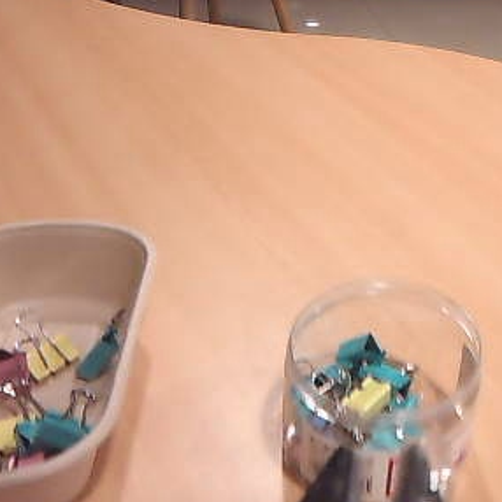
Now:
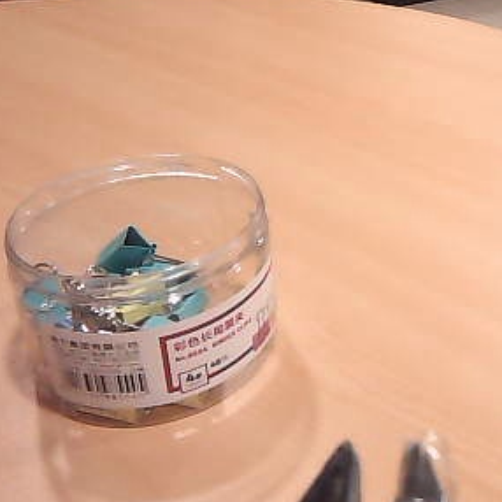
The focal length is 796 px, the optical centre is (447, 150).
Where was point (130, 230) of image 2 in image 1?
[370, 337]
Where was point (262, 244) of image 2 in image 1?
[475, 398]
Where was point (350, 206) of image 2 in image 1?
out of view
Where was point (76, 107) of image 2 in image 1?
[319, 166]
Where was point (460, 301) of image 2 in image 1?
out of view
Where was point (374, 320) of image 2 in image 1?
out of view
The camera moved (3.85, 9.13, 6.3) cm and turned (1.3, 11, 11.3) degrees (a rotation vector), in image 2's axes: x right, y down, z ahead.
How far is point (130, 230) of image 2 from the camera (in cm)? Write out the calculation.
In image 1: (370, 337)
Lens distortion: small
Corrected for the turn = (370, 337) rotated by (-1.3, -11, -11.3) degrees = (253, 390)
Disparity in y = 390 - 230 = 160 px
Pixels from centre = 390 - 150 = 240 px
Depth = (focal length * move down - pixels from centre * move ahead) / disparity = (796 * 9.13 - 240 * 6.3) / 160 = (7267.48 - 1512) / 160 = 5755.48 / 160 = 36.0 cm
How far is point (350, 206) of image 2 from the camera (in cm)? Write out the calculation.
In image 1: out of view, so can't triangulate
Estimated depth ≈ 45.8 cm
